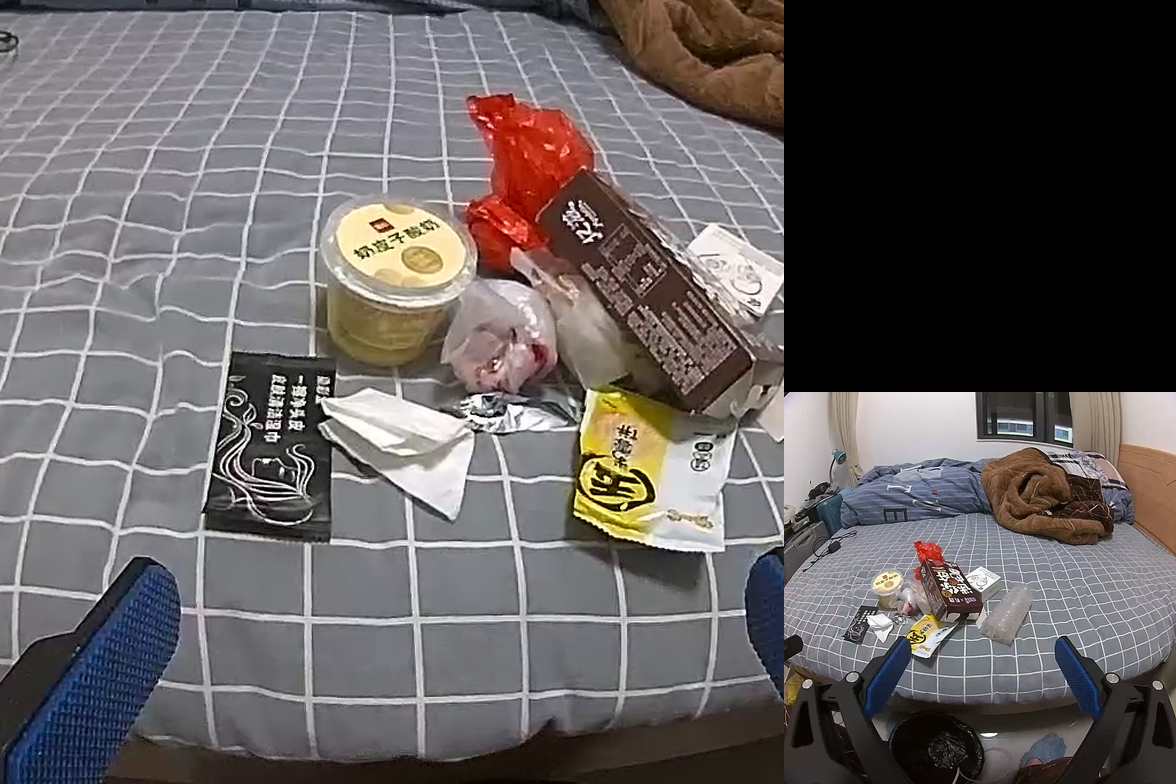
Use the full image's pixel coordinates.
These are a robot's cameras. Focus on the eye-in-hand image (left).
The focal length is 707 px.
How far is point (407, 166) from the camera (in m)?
0.56
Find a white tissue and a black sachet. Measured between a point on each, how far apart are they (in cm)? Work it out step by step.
White tissue: pixel (404, 442), depth ≈ 34.1 cm
Black sachet: pixel (268, 465), depth ≈ 33.5 cm
Gap across the image ≈ 6.7 cm
Depth gap = 34.1 - 33.5 = 0.6 cm
Total distance = √(gap across the image² + depth gap²) = √(6.7² + 0.6²) = 6.7 cm
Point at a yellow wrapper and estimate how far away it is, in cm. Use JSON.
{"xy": [644, 475], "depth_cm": 34.9}
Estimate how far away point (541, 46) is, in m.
0.84
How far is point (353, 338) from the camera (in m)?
0.40
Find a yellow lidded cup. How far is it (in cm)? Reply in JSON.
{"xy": [398, 286], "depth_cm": 36.3}
